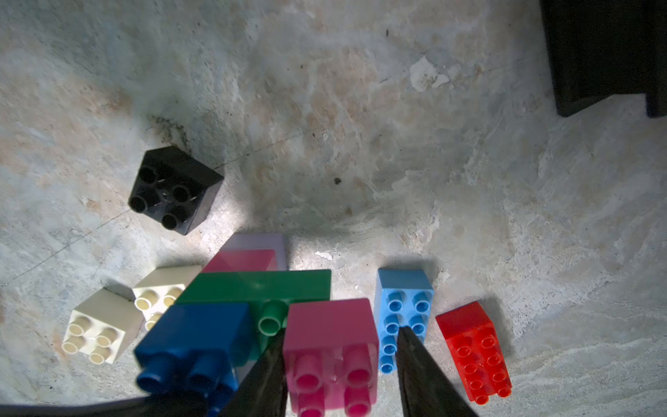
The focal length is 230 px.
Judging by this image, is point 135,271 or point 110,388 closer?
point 135,271

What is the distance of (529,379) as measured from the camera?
7.63 inches

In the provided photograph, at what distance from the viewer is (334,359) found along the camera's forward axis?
2.93 inches

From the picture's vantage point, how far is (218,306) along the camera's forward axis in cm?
9.2

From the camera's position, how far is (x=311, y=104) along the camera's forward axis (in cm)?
12.2

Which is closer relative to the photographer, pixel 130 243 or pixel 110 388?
pixel 130 243

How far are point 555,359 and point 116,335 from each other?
1.041 ft

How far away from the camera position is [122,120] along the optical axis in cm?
12.2

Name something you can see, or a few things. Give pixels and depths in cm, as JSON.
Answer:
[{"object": "pink square", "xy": [330, 335], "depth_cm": 7.7}, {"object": "green oblong brick", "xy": [252, 289], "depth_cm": 9.9}, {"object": "dark blue square", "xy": [194, 335], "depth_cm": 8.0}]

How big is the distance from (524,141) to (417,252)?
8.5cm

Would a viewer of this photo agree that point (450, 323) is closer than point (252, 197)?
No

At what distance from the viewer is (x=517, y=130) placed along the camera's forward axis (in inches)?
5.11

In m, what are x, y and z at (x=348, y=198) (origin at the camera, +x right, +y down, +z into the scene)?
(0.005, -0.004, 0.140)

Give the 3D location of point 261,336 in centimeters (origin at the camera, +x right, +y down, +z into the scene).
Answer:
(-3.2, 5.0, 9.6)

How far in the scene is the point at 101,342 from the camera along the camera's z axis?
0.144m

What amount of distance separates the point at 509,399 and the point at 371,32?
0.922ft

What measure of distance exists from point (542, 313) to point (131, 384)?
0.322m

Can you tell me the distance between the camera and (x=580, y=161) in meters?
0.137
